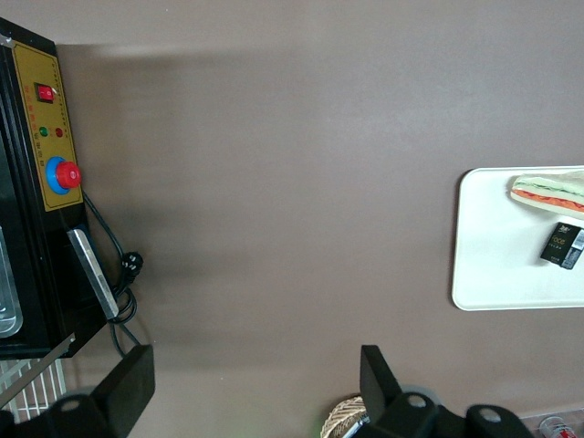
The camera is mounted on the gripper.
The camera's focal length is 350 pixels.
**Question:** Estimate depth: the surface at column 320, row 360. I need it in cm. Roughly is fine. Don't use digits.
**Answer:** sixty-six centimetres

**Question:** Of the surface at column 301, row 262 and the surface at column 18, row 223, which lies nearer to the camera?
**Answer:** the surface at column 18, row 223

**Question:** Depth reading at the surface at column 553, row 269? I need it in cm. Roughly is fine. Don't use digits.
**Answer:** sixty-three centimetres

